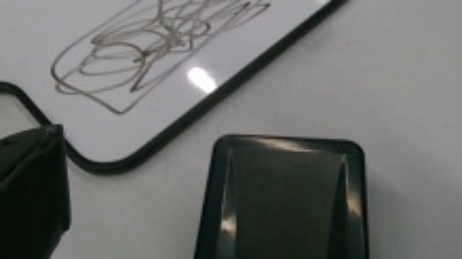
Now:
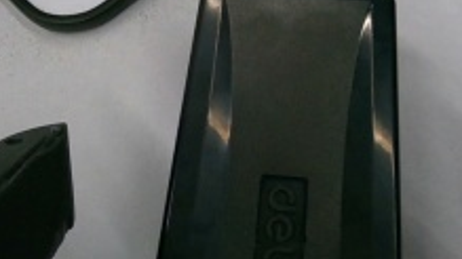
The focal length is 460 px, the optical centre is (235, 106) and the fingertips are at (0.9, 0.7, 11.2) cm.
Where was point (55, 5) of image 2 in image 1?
[98, 153]
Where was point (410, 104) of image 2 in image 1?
[388, 235]
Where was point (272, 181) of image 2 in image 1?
out of view
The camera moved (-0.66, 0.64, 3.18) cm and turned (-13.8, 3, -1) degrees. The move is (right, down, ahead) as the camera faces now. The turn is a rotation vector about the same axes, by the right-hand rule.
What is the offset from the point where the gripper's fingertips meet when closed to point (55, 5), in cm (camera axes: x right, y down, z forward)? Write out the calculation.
Match in image 1: (98, 153)
Lens distortion: small
Corrected for the turn = (98, 153) rotated by (13.8, -3, 1) degrees = (71, 39)
Parallax in y = 39 − 5 = 34 px
Pixels from centre = 39 − 106 = -67 px
Depth = (focal length × move down − pixels from centre × move ahead) ÷ parallax = (460 × 0.64 − (-67) × 3.18) ÷ 34 = (294.4 − (-213.06)) ÷ 34 = 507.46 ÷ 34 = 14.9 cm
Right of the camera = (x − centre x) × depth ÷ focal length = (55 − 235) × 14.9 ÷ 460 = -5.8 cm
Down from the camera = (y − centre y) × depth ÷ focal length = (5 − 106) × 14.9 ÷ 460 = -3.3 cm
Offset = (right, down, depth) − fingertips = (-5.8, -3.3, 14.9) − (0.9, 0.7, 11.2) = (-6.7, -4.0, 3.7) cm
Between the fingers? no
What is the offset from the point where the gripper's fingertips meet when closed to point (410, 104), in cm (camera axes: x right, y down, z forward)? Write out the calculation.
Match in image 1: (388, 235)
Lens distortion: small
Corrected for the turn = (388, 235) rotated by (13.8, -3, 1) degrees = (355, 122)
Parallax in x = 355 − 410 = -55 px
Pixels from centre = 355 − 235 = 120 px
Depth = (focal length × move right − pixels from centre × move ahead) ÷ parallax = (460 × (-0.66) − 120 × 3.18) ÷ (-55) = (-303.6 − 381.6) ÷ (-55) = -685.2 ÷ (-55) = 12.5 cm
Right of the camera = (x − centre x) × depth ÷ focal length = (410 − 235) × 12.5 ÷ 460 = 4.8 cm
Down from the camera = (y − centre y) × depth ÷ focal length = (104 − 106) × 12.5 ÷ 460 = -0.1 cm
Offset = (right, down, depth) − fingertips = (4.8, -0.1, 12.5) − (0.9, 0.7, 11.2) = (3.9, -0.8, 1.3) cm
Between the fingers? maybe
